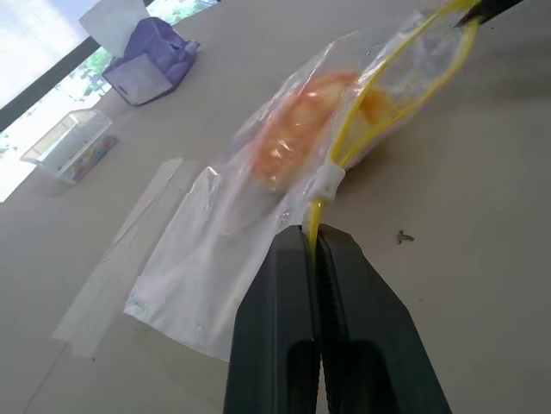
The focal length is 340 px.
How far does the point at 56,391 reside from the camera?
21.6 centimetres

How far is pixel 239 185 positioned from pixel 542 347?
162 mm

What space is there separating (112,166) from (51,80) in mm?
563

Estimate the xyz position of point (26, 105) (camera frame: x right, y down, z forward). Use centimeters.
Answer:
(-58.0, -25.1, 78.7)

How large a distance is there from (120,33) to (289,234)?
1.789ft

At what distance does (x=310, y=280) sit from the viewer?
71 millimetres

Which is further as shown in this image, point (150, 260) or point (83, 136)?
point (83, 136)

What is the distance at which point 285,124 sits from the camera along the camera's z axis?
0.202 metres

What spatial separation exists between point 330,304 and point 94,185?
435 millimetres

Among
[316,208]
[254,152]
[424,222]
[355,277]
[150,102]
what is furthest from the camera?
[150,102]

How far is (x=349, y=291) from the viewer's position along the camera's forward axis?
0.066m

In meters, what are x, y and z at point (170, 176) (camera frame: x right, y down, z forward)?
(-0.101, -0.035, 0.332)

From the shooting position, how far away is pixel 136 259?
10.53 inches

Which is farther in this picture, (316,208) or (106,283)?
(106,283)

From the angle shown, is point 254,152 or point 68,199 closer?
point 254,152

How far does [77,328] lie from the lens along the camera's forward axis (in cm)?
24.8

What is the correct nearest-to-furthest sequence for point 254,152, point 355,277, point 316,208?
point 355,277
point 316,208
point 254,152

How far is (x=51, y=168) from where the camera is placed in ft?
1.378

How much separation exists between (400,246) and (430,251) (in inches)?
0.52

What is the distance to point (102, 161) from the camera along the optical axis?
1.546 ft

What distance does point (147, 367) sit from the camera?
0.185 metres

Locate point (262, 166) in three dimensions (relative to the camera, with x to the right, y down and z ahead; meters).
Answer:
(-0.007, -0.027, 0.203)

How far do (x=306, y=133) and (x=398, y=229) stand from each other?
7.5 centimetres
